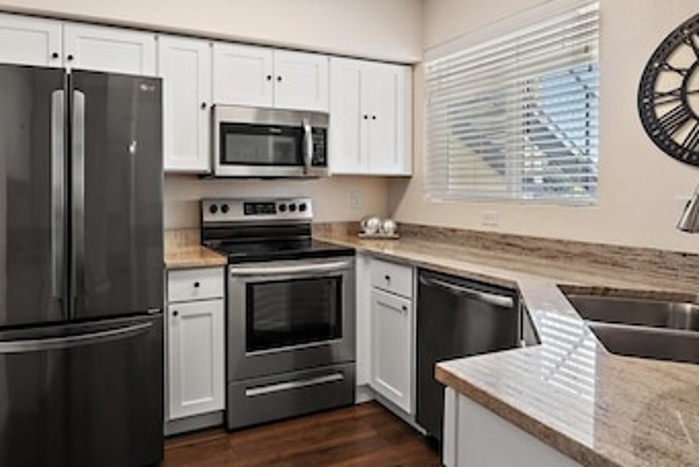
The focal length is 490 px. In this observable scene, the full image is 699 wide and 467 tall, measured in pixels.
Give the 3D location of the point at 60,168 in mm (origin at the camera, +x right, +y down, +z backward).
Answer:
(-1167, -262, -1816)

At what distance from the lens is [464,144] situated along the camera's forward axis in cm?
311

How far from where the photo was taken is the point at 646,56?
2.15m

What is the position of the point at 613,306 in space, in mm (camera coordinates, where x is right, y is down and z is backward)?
(907, 243, -1859)

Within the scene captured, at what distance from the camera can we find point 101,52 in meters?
2.34

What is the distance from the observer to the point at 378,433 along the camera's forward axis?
2.56 meters

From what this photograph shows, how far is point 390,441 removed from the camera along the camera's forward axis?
249cm

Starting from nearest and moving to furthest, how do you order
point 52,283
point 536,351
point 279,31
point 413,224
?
point 536,351 → point 52,283 → point 279,31 → point 413,224

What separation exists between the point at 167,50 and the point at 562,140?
2127mm

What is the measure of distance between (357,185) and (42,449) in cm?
243

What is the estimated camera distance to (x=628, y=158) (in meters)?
2.26

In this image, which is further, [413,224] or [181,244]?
[413,224]

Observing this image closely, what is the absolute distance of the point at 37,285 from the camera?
1.82 metres

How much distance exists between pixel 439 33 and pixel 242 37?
1.31 meters

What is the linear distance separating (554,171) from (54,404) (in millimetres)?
2535

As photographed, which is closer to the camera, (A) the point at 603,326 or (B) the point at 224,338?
(A) the point at 603,326

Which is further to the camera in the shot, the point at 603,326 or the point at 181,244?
the point at 181,244

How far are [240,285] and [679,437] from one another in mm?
1971

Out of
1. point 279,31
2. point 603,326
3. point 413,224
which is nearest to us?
point 603,326

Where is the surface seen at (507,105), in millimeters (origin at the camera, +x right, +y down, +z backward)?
(867, -741, -2843)

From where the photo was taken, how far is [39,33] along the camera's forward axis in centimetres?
219

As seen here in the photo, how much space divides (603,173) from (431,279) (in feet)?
3.01

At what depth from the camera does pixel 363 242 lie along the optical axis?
3.17 meters
